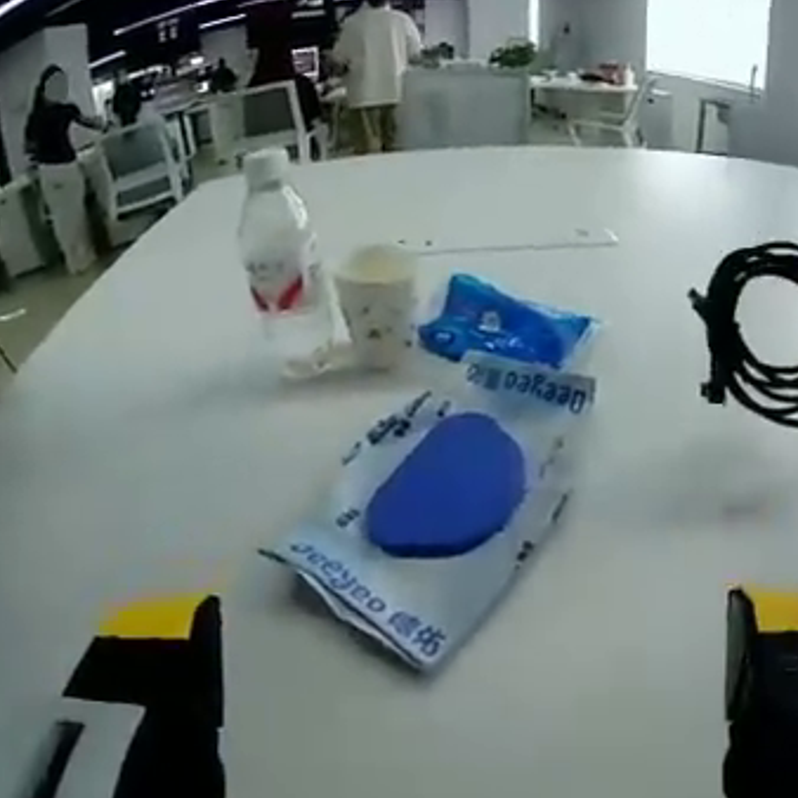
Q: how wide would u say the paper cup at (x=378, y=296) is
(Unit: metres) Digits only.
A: 0.054
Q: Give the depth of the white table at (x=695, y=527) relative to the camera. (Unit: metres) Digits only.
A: 0.263
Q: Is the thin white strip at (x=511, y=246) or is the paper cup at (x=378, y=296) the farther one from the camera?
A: thin white strip
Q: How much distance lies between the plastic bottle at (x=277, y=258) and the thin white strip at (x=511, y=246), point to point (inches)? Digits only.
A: 12.9
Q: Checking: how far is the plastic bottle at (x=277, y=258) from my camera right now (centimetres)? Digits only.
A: 31.7
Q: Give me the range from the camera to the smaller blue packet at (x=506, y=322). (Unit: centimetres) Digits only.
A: 41.0
